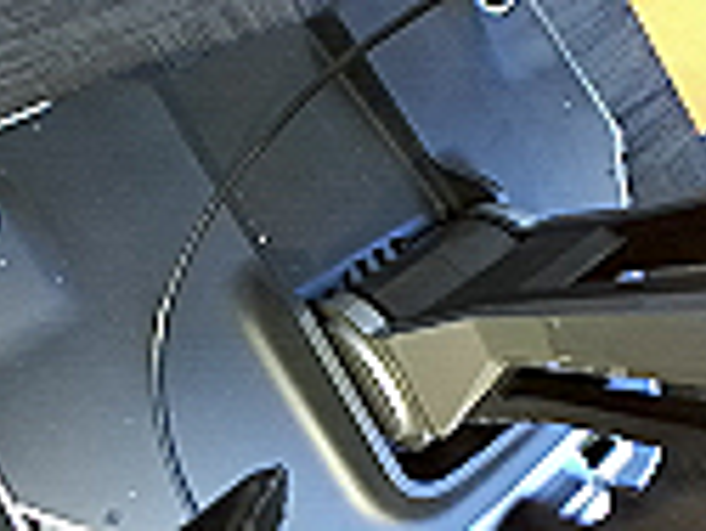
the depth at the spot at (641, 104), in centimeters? Its depth is about 102.1 cm.
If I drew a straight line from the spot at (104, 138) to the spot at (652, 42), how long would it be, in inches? Around 43.5 in, point to point.
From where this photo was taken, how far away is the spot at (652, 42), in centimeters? 105.5 cm from the camera.
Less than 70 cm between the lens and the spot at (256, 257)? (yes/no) Yes.
